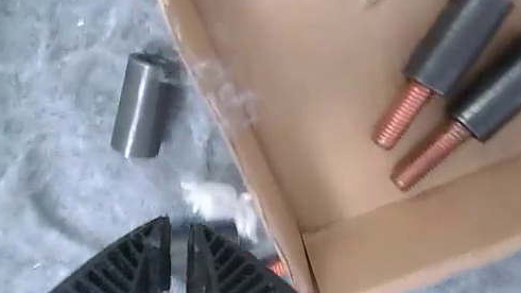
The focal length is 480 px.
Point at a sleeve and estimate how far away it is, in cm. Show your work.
Pixel: (144, 105)
Opposite edges: (133, 157), (156, 54)
Size in pixels = √((156 − 133)² + (157 − 54)²) = 106 px
True size ≈ 3.7 cm
Depth = focal length × true size / size in pixels = 480 × 3.7 / 106 = 16.8 cm
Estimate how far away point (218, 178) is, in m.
0.182
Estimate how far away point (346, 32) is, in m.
0.168
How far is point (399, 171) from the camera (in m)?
0.180
